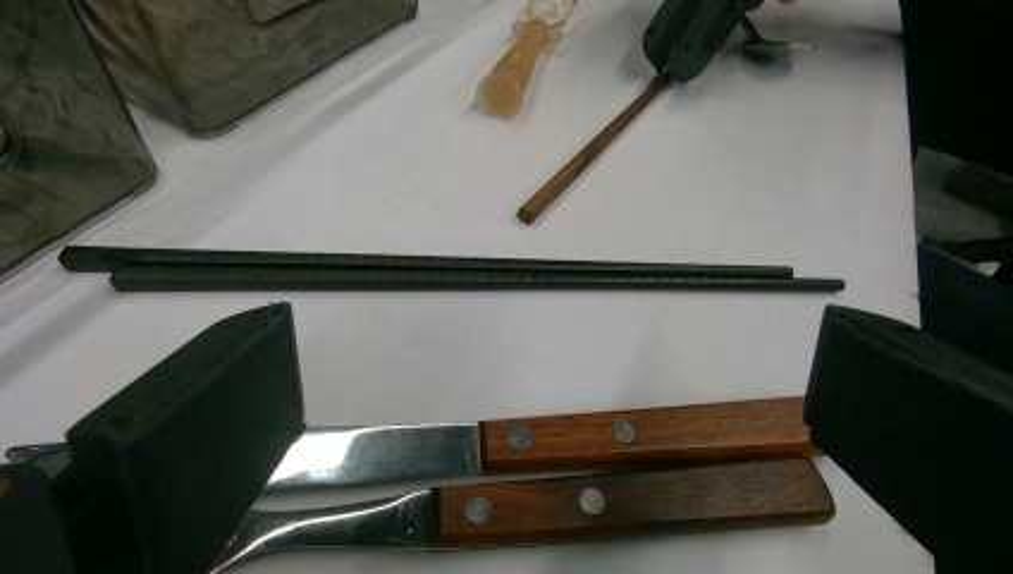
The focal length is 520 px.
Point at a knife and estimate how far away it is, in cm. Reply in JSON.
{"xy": [746, 429], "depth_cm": 13.5}
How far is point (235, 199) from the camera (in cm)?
18.3
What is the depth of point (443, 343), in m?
0.155
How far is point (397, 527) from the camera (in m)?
0.116
